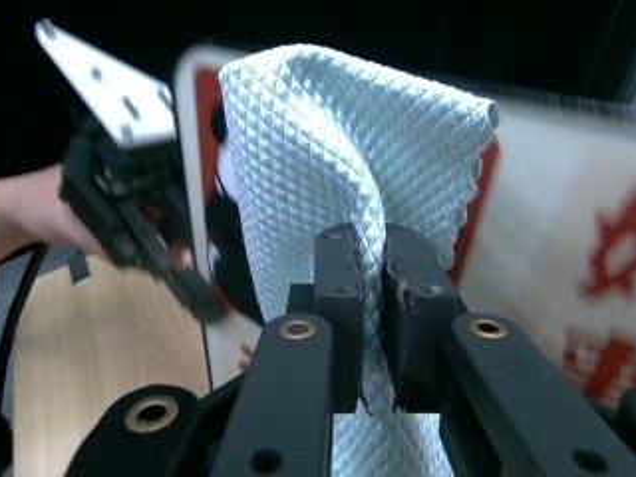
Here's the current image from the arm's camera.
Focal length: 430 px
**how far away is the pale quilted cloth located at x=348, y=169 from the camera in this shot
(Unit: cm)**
About 9.3 cm.

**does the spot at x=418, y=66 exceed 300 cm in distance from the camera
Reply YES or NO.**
NO.

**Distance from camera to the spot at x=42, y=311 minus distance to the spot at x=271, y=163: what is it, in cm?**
About 37.3 cm.

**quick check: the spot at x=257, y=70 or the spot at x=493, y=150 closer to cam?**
The spot at x=257, y=70.

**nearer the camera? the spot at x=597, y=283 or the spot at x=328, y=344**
The spot at x=328, y=344.

